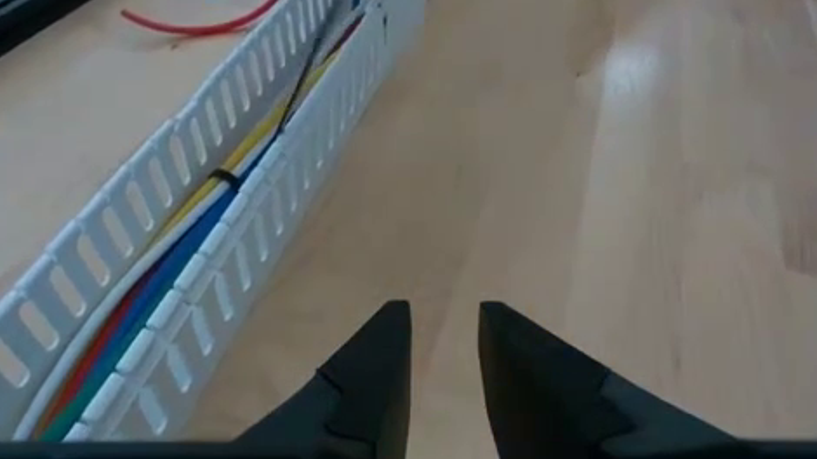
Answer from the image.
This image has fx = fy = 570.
Work out how far left or right the slotted white channel at pixel (139, 409) is from the claw. A rough figure will do.
=> Around 0.08 m left.
What is the forward (approach-axis) distance from the jaw tips to the slotted white channel at pixel (139, 409)? A rough figure will do.
=> Looks like 0.03 m.
For the tool to point directly at the slotted white channel at pixel (139, 409), does it move up or down in the camera picture?
=> Down, in the camera frame.
